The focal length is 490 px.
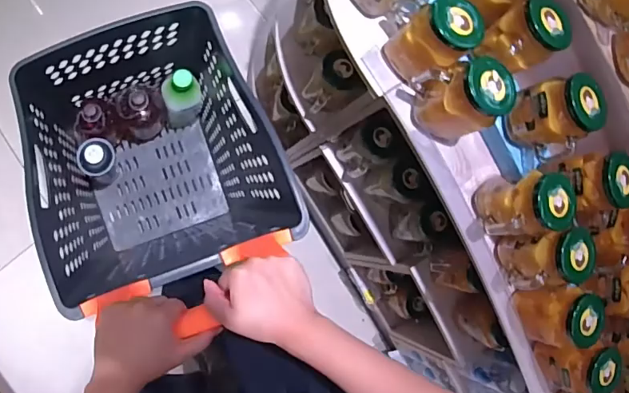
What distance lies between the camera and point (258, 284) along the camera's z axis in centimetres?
43.6

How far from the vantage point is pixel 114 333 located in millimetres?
386

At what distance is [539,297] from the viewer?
650 mm

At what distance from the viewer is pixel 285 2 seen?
0.991m

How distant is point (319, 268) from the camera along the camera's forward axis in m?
1.404

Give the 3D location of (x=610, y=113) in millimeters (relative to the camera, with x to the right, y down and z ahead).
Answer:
(405, -127, 575)

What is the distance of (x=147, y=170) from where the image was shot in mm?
1197

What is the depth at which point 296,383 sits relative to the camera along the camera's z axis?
18.09 inches

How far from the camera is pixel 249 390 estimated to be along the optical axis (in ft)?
1.479

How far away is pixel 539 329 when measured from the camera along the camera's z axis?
633 mm

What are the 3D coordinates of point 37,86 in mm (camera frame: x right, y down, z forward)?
(-496, -221, 785)

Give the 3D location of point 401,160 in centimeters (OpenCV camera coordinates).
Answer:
(15.1, -6.4, 84.1)

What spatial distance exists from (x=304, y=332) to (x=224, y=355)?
139 mm
